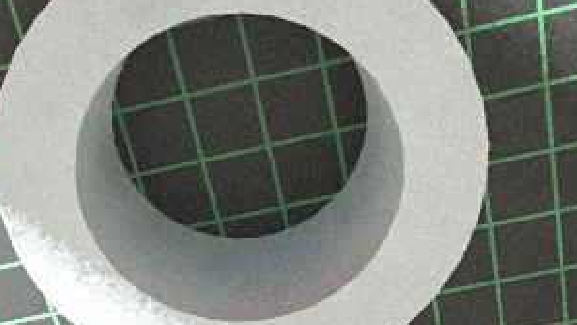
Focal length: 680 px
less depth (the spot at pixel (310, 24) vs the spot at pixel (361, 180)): spot at pixel (310, 24)
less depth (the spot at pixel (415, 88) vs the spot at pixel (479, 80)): spot at pixel (415, 88)
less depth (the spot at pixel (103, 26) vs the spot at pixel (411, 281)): spot at pixel (103, 26)
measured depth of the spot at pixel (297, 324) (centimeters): 17.0
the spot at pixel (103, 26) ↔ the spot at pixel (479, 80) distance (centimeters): 11.2
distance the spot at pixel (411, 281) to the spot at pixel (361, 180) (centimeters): 4.0
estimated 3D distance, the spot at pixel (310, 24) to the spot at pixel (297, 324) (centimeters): 7.4
